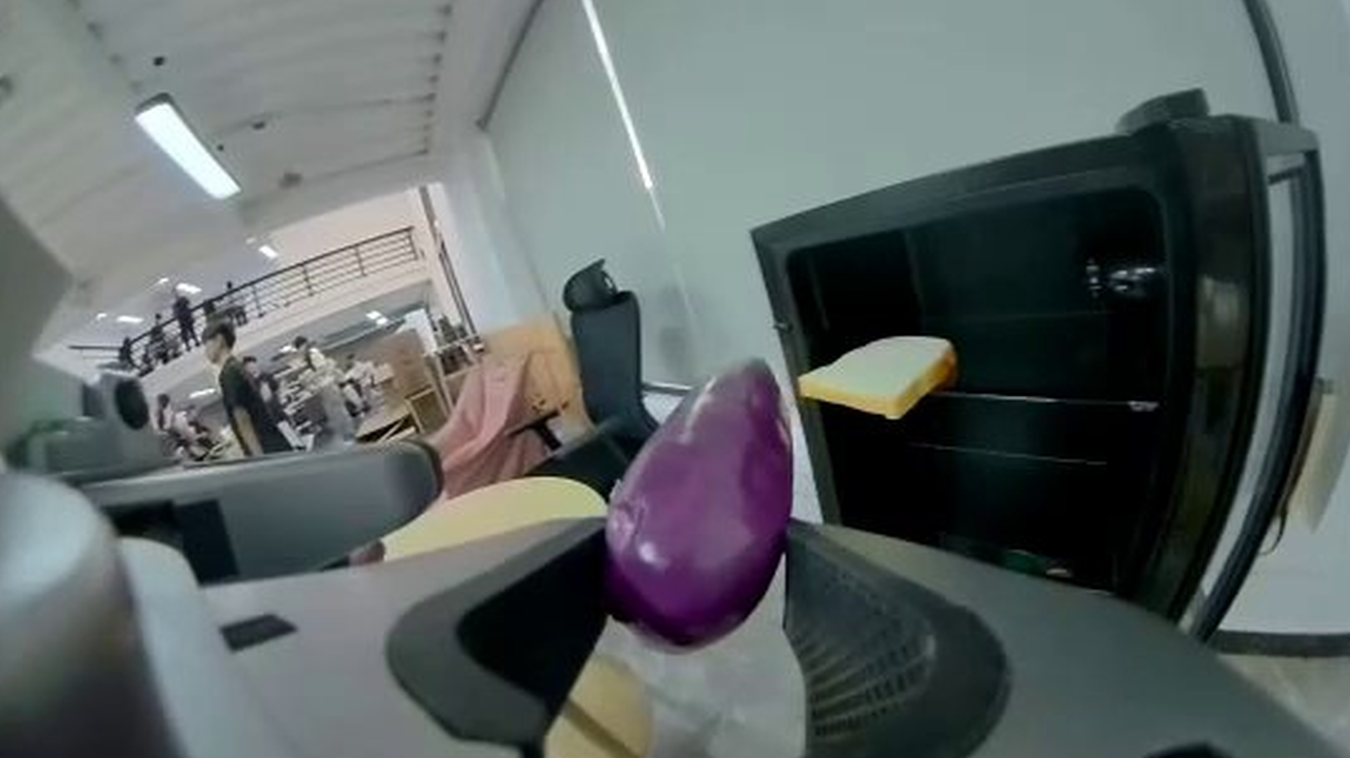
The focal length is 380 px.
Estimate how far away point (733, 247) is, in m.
1.222
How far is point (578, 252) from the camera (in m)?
2.041
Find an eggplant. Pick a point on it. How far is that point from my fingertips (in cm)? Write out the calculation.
Where the fingertips would meet: pixel (678, 520), depth ≈ 10.7 cm
Eggplant: pixel (706, 505), depth ≈ 9.3 cm
Ahead = object depth - fingertip depth = 9.3 - 10.7 = -1.4 cm
Right of the fingertips ≈ 0.8 cm
Down from the fingertips ≈ -1.1 cm
Distance = sqrt(ahead^2 + right^2 + down^2) = sqrt((-1.4)^2 + 0.8^2 + (-1.1)^2) = 2.0 cm
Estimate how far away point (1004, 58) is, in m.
0.513
